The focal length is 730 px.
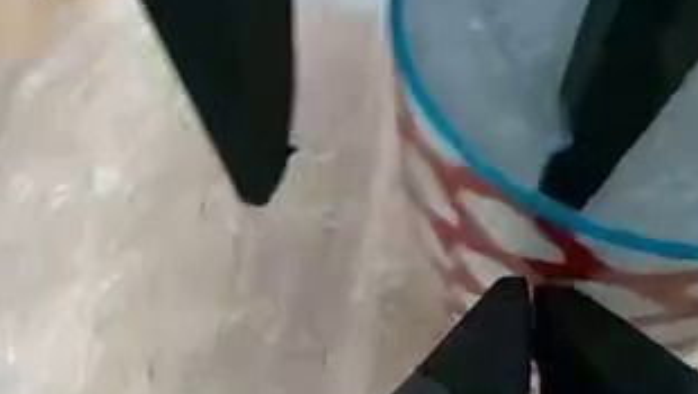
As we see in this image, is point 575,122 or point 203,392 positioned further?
point 203,392

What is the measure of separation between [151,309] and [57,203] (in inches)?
1.83

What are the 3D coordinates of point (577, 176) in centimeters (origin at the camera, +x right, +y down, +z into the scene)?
(3.2, -0.3, 9.9)

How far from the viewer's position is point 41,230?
0.763 ft

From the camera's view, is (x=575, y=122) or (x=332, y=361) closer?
(x=575, y=122)

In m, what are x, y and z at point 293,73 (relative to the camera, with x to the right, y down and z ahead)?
(-0.008, -0.019, 0.116)

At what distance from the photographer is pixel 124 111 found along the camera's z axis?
0.803 feet

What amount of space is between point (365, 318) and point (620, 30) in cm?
14.0

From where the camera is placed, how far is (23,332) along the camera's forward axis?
221 mm

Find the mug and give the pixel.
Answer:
(559,230)

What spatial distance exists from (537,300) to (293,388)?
12.3 cm

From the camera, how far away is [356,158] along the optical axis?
0.749 feet

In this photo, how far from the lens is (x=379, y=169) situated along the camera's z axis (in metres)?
0.226

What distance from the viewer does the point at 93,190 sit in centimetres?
23.6

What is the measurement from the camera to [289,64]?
11.5 centimetres

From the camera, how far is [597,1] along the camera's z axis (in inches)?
3.60

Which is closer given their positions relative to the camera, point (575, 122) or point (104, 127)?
point (575, 122)

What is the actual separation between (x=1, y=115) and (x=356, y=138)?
11.3cm
